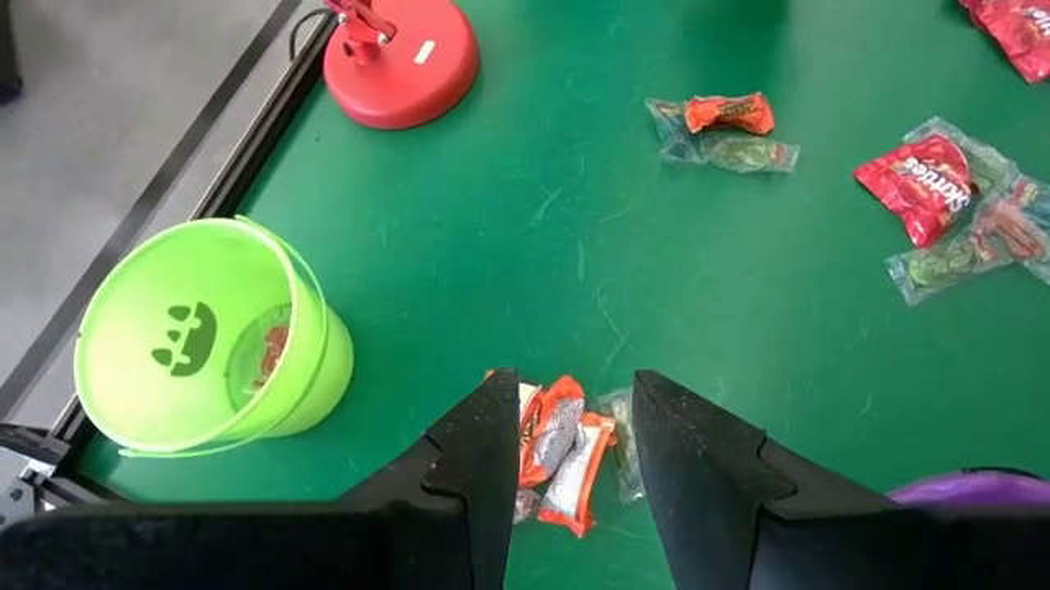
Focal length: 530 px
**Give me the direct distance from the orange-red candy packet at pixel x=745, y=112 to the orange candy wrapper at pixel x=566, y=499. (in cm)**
approx. 33.6 cm

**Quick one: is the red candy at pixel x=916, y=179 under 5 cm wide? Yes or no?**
no

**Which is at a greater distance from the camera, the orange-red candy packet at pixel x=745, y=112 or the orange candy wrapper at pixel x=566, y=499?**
the orange-red candy packet

